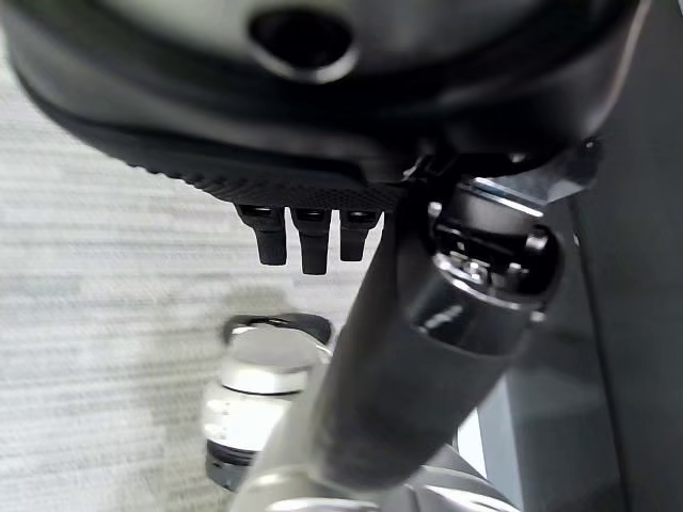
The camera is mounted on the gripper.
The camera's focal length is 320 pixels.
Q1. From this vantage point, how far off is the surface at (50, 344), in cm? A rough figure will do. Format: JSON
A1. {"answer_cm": 48}

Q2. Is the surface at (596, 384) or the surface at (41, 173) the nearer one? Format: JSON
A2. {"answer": "surface at (41, 173)"}

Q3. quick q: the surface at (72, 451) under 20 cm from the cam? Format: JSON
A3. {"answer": false}

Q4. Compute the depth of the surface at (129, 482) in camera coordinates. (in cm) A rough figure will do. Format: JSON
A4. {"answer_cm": 49}

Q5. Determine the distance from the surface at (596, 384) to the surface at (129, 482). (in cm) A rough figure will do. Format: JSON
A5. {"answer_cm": 82}

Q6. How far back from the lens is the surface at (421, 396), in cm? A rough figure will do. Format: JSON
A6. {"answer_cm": 7}

